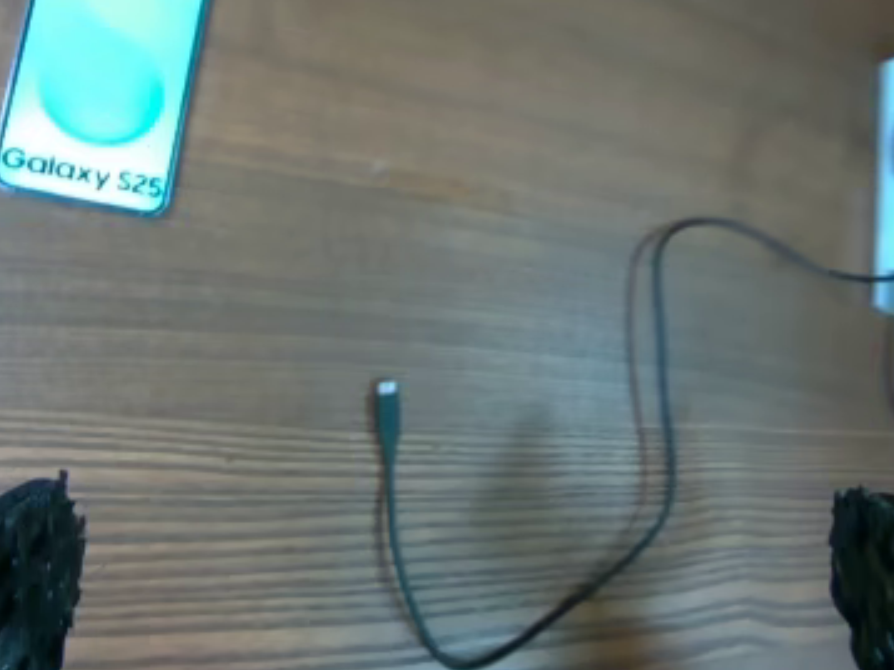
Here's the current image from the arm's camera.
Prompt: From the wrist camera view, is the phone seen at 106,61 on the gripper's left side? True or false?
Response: true

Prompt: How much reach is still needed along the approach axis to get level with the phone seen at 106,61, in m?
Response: Around 0.282 m to go.

